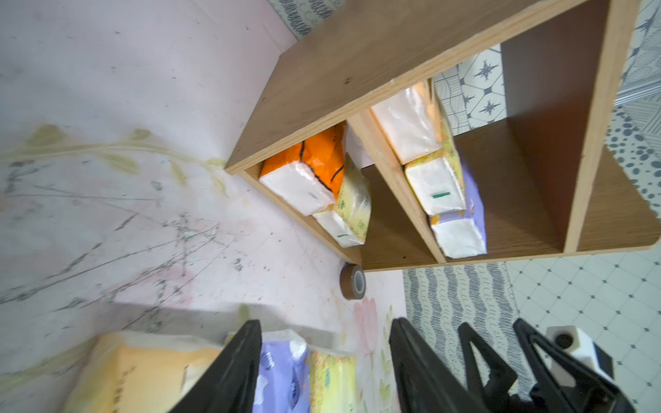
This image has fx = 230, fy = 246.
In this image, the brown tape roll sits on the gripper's right.
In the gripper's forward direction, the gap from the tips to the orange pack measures 21 centimetres.
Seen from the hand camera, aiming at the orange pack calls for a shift up.
